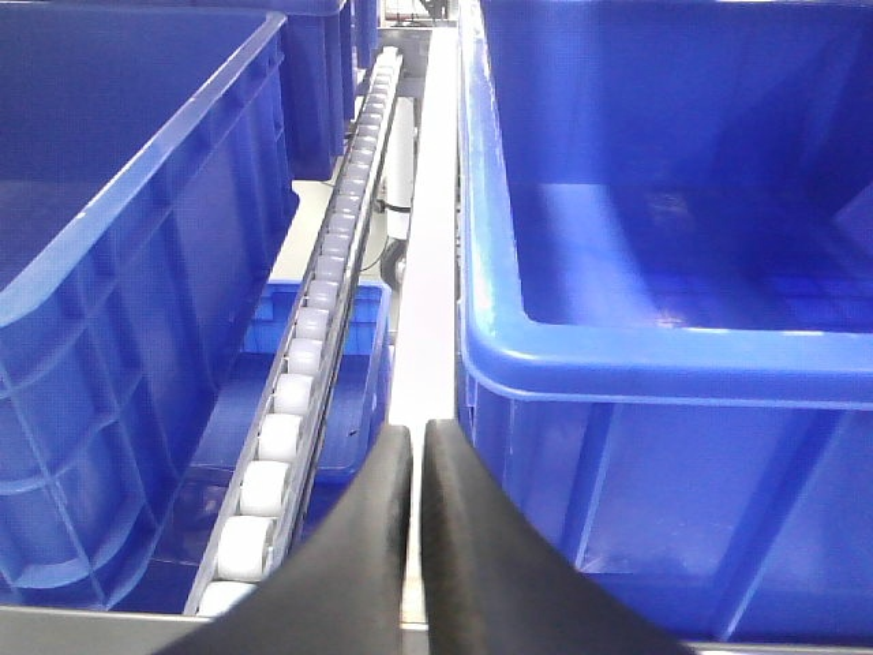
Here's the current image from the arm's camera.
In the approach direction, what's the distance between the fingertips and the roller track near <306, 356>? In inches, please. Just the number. 10.1
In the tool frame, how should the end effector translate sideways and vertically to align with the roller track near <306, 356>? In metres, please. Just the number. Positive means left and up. (+0.064, -0.107)
